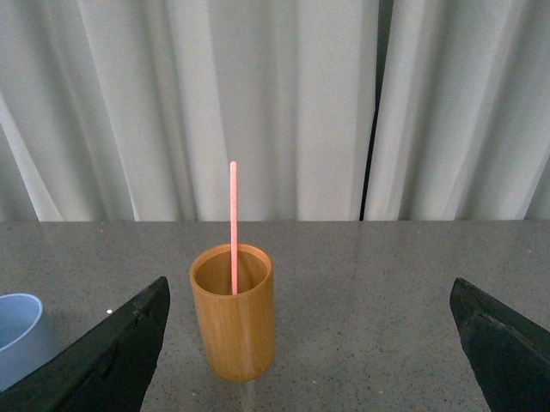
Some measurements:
- depth of the orange-brown wooden holder at (237, 324) (centimeters): 31.8
- the blue cup at (29, 343) gripper-relative location (centimeters): 22.9 left, 18.6 down, 12.6 forward
- L/R of the orange-brown wooden holder at (237, 324) w.r.t. gripper: left
- in-hand camera vertical offset from the tool axis to the orange-brown wooden holder at (237, 324) (centimeters): 18.1 down
